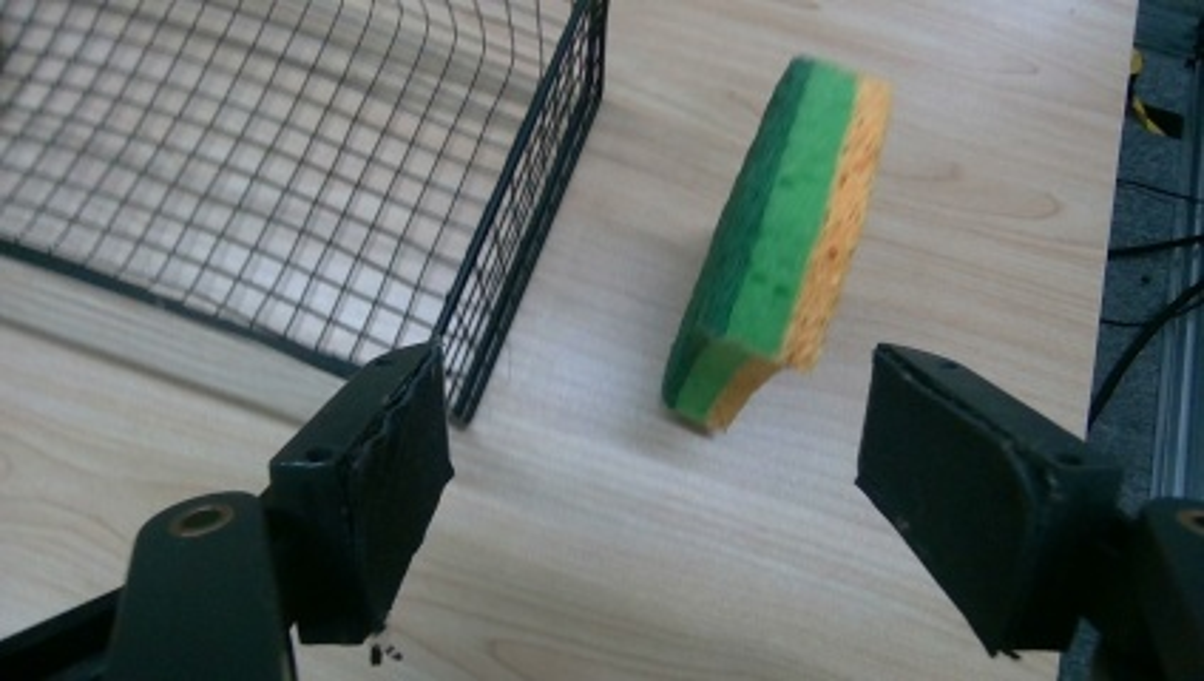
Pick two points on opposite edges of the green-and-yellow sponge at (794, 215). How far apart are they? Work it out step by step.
Physical size ~ 11.1 cm
Edge pixels: (715, 430), (849, 68)
Apparent size = sqrt((849 - 715)**2 + (430 - 68)**2) = 386 px
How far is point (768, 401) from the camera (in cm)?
21.8
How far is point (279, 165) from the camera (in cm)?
23.5
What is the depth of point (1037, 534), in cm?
6.5
